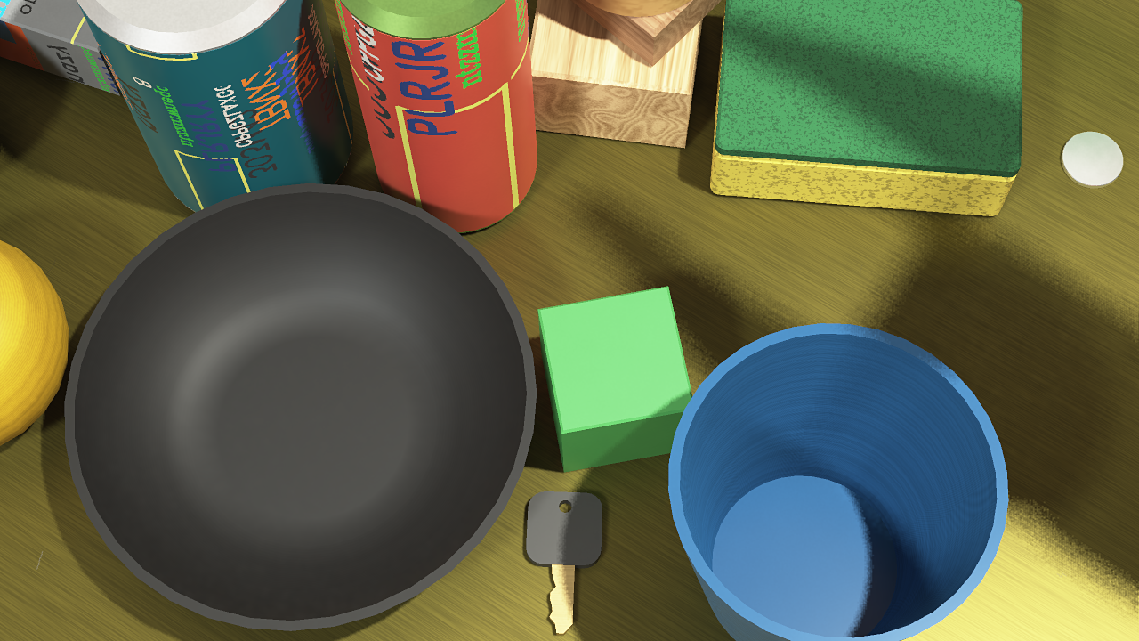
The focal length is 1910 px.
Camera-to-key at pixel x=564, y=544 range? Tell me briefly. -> 58.5cm from the camera.
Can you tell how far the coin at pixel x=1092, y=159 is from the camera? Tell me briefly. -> I'd estimate 63.1cm.
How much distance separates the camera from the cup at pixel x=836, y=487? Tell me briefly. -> Roughly 59.0cm from the viewpoint.
